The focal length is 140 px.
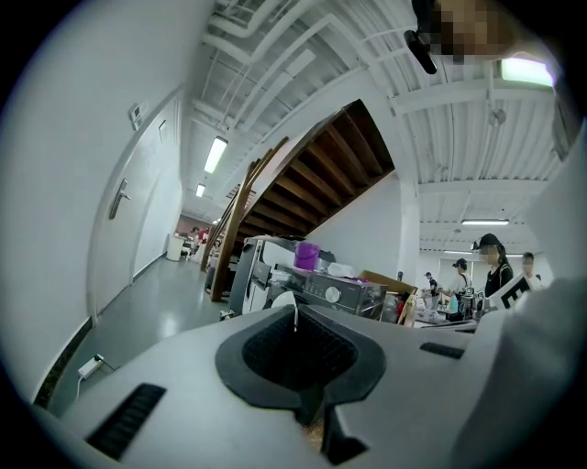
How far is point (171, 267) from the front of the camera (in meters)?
2.68

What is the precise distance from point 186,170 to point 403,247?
16.482 feet

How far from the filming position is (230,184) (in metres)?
3.37

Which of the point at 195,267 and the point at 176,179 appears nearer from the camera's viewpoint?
the point at 176,179

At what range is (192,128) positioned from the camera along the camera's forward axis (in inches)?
68.86

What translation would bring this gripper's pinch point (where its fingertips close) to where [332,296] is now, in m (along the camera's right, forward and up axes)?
(0.152, 0.424, -0.194)

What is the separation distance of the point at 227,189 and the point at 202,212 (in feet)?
5.32

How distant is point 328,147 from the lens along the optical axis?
1461 mm

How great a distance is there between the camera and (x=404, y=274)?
174.5cm

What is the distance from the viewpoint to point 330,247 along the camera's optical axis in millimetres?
2251

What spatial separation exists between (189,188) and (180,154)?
252.7 centimetres

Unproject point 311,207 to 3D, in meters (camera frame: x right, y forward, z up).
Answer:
(0.293, 2.253, 0.486)

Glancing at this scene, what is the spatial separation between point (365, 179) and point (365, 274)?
141.3 cm

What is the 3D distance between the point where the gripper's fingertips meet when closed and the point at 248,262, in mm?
1339

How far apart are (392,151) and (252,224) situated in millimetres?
2275

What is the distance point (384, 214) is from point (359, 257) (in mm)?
727

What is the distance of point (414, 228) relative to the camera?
6.350 feet

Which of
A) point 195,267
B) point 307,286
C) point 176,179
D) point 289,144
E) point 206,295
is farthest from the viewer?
point 195,267

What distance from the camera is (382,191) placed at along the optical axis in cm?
183.5

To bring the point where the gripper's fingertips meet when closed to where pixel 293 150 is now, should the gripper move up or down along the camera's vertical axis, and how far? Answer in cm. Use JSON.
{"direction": "up", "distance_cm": 106.8}

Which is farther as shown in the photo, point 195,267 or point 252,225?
point 195,267

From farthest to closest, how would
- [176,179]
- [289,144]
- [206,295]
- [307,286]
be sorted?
[176,179], [206,295], [289,144], [307,286]

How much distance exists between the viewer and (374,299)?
61.6 centimetres

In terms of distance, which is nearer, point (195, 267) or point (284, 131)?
point (284, 131)

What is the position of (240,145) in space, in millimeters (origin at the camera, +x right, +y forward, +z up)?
(-946, 2123, 1641)

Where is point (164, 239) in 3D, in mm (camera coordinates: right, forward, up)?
(-3627, 3060, -81)

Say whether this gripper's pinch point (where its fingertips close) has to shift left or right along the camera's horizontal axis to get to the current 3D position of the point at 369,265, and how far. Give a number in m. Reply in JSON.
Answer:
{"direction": "right", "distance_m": 1.033}
